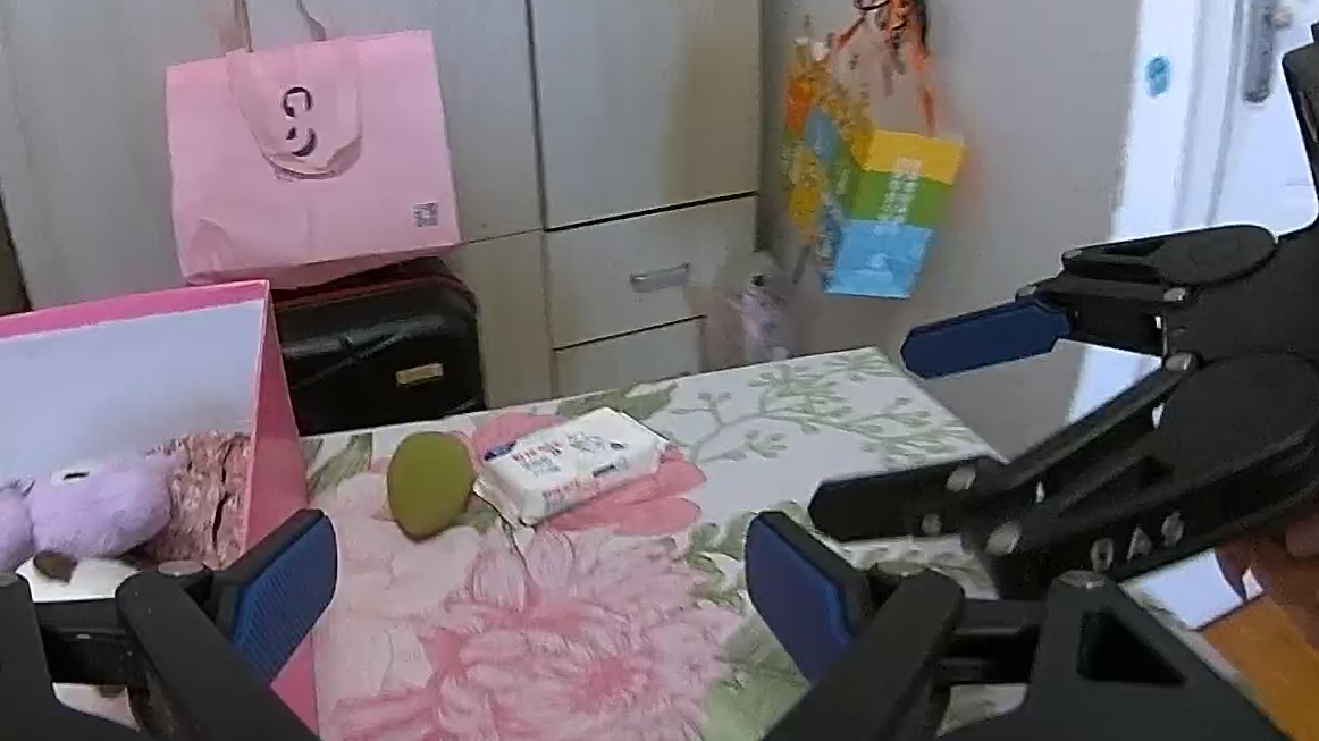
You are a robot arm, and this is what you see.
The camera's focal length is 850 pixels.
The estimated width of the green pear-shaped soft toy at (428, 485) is 4.2 centimetres.
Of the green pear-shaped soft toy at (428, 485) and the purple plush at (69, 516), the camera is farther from the green pear-shaped soft toy.
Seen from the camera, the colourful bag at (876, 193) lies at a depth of 79.7 centimetres.
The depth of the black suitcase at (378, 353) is 90.2 centimetres.
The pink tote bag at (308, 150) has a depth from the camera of 90.4 centimetres.
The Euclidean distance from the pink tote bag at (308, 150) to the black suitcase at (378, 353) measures 23.9 centimetres.
